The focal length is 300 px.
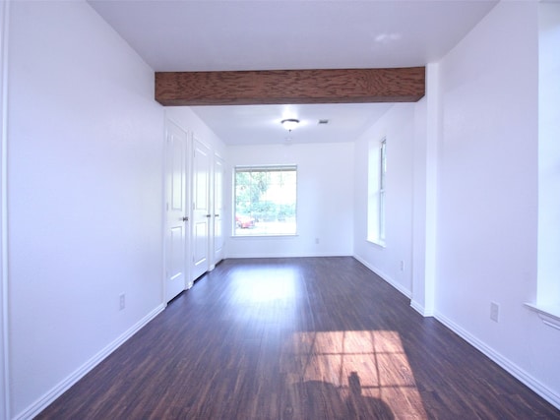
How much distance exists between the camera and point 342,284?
401 centimetres

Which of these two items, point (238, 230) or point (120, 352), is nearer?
point (120, 352)

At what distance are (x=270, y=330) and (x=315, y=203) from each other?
4035mm

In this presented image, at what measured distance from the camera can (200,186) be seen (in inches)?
173

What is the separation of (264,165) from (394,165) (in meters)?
2.99

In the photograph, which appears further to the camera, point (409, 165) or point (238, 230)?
point (238, 230)

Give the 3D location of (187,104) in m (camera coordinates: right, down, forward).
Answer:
(-0.95, -1.09, 3.09)

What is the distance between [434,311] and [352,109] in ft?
8.67

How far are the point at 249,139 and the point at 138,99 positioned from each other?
3.22 meters

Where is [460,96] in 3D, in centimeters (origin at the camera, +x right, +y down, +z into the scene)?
(147, -92, 241)

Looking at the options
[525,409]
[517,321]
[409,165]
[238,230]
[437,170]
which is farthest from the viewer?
[238,230]

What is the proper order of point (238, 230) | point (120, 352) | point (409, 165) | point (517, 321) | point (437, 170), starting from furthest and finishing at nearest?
point (238, 230)
point (409, 165)
point (437, 170)
point (120, 352)
point (517, 321)

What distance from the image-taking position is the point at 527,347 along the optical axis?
1.73m

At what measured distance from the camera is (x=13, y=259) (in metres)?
1.42

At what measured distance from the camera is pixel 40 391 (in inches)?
61.9

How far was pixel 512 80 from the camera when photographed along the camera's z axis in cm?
184

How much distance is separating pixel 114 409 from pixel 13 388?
1.52ft

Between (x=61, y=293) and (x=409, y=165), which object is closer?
(x=61, y=293)

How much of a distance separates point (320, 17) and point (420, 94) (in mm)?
1325

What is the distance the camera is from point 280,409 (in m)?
1.55

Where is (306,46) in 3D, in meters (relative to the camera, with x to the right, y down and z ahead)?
(0.22, -1.33, 2.43)

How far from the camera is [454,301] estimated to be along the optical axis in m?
2.48

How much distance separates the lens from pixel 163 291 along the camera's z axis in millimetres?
3125
